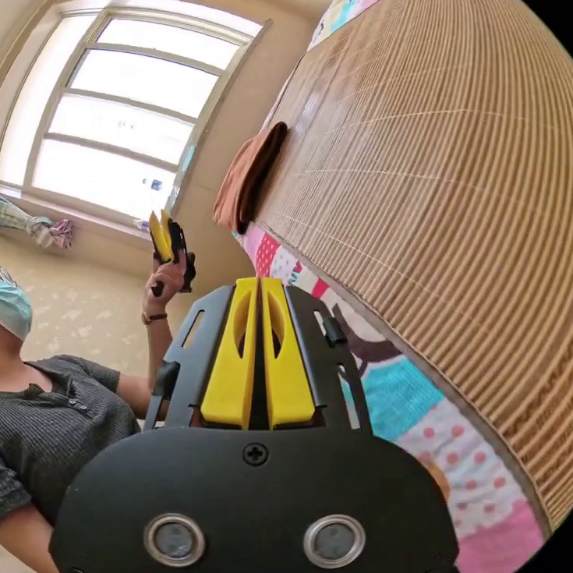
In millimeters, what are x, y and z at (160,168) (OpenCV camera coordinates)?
(-871, -861, 1250)

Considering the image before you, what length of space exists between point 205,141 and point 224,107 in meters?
0.27

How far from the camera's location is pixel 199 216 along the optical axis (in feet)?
4.50

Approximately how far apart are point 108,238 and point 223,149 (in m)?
1.04

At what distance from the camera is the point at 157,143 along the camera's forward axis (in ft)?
3.86

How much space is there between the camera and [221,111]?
1114 mm

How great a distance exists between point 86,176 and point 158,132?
65.3 centimetres

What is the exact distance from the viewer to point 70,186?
101.2cm

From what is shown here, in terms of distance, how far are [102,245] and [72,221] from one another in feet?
1.02

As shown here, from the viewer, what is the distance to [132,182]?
1217mm

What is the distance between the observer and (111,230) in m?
1.19

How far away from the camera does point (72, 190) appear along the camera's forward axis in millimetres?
1034

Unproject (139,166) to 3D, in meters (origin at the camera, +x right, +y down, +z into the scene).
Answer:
(-1.031, -0.881, 1.191)

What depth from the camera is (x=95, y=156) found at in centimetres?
101.9

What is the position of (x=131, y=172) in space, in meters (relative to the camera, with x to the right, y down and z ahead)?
(-1.095, -0.842, 1.187)

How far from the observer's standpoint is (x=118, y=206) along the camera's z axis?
1241 millimetres

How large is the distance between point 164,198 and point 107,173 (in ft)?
1.66
